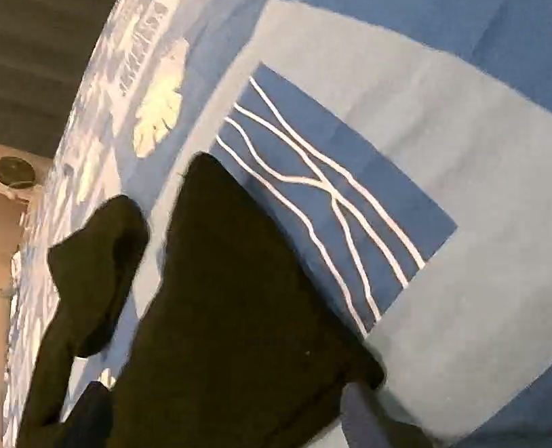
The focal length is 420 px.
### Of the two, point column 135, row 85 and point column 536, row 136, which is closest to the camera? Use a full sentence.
Between point column 135, row 85 and point column 536, row 136, the one more in the foreground is point column 536, row 136.

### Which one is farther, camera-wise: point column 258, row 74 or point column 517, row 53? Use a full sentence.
Comparing point column 258, row 74 with point column 517, row 53, the object at greater depth is point column 258, row 74.

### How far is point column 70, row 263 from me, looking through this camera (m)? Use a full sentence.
The distance between the lens and point column 70, row 263 is 0.376m.

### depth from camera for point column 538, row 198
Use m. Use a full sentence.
Judging by eye, point column 538, row 198 is 0.090m from the camera.

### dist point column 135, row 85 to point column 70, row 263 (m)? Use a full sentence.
Point column 135, row 85 and point column 70, row 263 are 0.247m apart.

